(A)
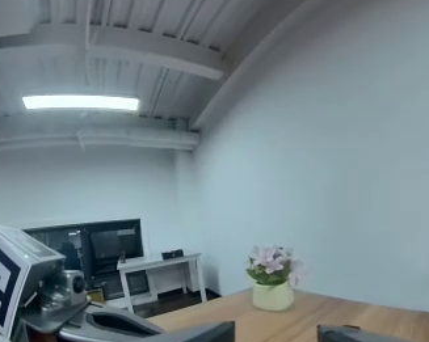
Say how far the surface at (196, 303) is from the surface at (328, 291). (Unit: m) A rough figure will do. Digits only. 2.0
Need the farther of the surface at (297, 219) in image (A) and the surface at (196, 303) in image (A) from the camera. surface at (196, 303) in image (A)
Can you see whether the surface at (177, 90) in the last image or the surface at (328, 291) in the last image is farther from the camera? surface at (177, 90) in the last image
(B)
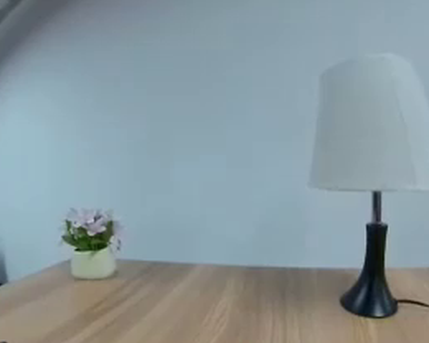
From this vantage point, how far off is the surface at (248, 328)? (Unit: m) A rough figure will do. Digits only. 0.3
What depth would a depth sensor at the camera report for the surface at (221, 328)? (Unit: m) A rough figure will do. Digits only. 0.3
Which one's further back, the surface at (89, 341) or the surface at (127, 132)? surface at (127, 132)
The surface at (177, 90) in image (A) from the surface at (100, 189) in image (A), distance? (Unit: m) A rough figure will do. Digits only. 1.8
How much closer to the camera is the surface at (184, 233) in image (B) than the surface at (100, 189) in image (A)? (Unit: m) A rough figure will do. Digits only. 1.8
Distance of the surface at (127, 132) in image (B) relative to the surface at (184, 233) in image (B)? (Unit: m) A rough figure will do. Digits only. 0.6
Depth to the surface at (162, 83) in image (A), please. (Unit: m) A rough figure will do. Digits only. 2.6
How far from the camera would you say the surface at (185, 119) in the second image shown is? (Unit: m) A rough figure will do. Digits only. 1.2
